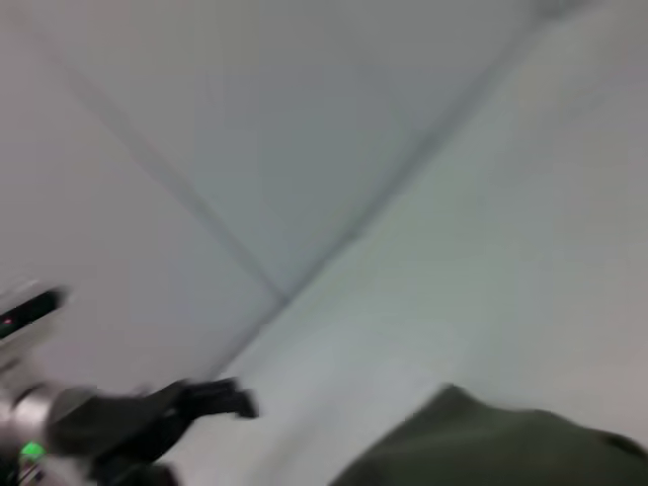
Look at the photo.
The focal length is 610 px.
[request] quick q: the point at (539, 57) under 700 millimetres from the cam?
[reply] No.
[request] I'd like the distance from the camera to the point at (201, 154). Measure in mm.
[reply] 903 millimetres.
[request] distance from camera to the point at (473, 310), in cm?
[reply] 60.7 centimetres.
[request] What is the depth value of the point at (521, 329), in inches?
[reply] 20.8 inches.
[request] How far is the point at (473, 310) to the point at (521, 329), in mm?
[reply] 83 millimetres.
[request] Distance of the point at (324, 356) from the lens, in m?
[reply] 0.739 metres.
